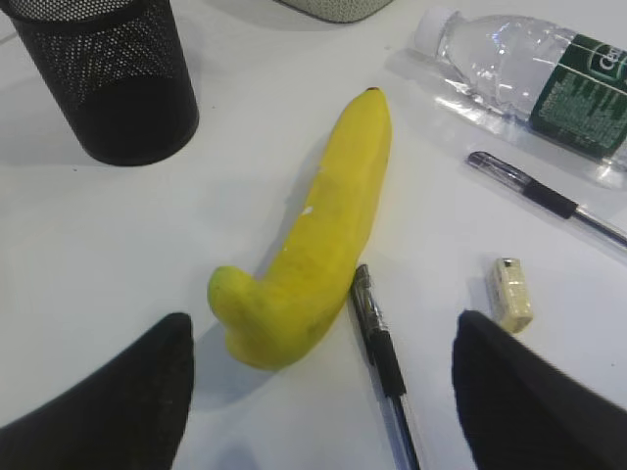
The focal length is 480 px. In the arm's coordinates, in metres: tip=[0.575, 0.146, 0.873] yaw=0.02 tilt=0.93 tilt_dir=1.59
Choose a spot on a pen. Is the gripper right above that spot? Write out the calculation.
Pen: at (375, 335)
Where the gripper would land: (315, 426)
Offset right in the picture ≈ 0.030 m
Offset up in the picture ≈ 0.040 m
Picture right, in the arm's axes = (cos(yaw), sin(yaw)) = (cos(0.02), sin(0.02)) = (1.000, 0.020)
Picture up, in the arm's axes = (-sin(yaw), cos(yaw)) = (-0.020, 1.000)
Move = offset right * picture right + offset up * picture up = 0.030 * (1.000, 0.020) + 0.040 * (-0.020, 1.000) = (0.029, 0.041) m
Target = tip + move = (0.575, 0.146) + (0.029, 0.041) = (0.604, 0.187) m
Distance to move = sqrt(0.029^2 + 0.041^2) = 0.050 m
Lined up (within 0.02 m)? 0.050 >= 0.02, so no
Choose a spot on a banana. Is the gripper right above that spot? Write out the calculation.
Banana: at (275, 317)
Where the gripper would land: (315, 426)
Offset right in the picture ≈ -0.016 m
Offset up in the picture ≈ 0.024 m
Picture right, in the arm's axes = (cos(yaw), sin(yaw)) = (cos(0.02), sin(0.02)) = (1.000, 0.020)
Picture up, in the arm's axes = (-sin(yaw), cos(yaw)) = (-0.020, 1.000)
Move = offset right * picture right + offset up * picture up = -0.016 * (1.000, 0.020) + 0.024 * (-0.020, 1.000) = (-0.016, 0.024) m
Target = tip + move = (0.575, 0.146) + (-0.016, 0.024) = (0.559, 0.170) m
Distance to move = sqrt((-0.016)^2 + 0.024^2) = 0.029 m
Lined up (within 0.02 m)? 0.029 >= 0.02, so no
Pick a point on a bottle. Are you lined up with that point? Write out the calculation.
Bottle: at (543, 73)
Where the gripper would land: (315, 426)
Offset right in the picture ≈ 0.136 m
Offset up in the picture ≈ 0.197 m
Picture right, in the arm's axes = (cos(yaw), sin(yaw)) = (cos(0.02), sin(0.02)) = (1.000, 0.020)
Picture up, in the arm's axes = (-sin(yaw), cos(yaw)) = (-0.020, 1.000)
Move = offset right * picture right + offset up * picture up = 0.136 * (1.000, 0.020) + 0.197 * (-0.020, 1.000) = (0.132, 0.200) m
Target = tip + move = (0.575, 0.146) + (0.132, 0.200) = (0.707, 0.346) m
Distance to move = sqrt(0.132^2 + 0.200^2) = 0.240 m
Lined up (within 0.02 m)? 0.240 >= 0.02, so no
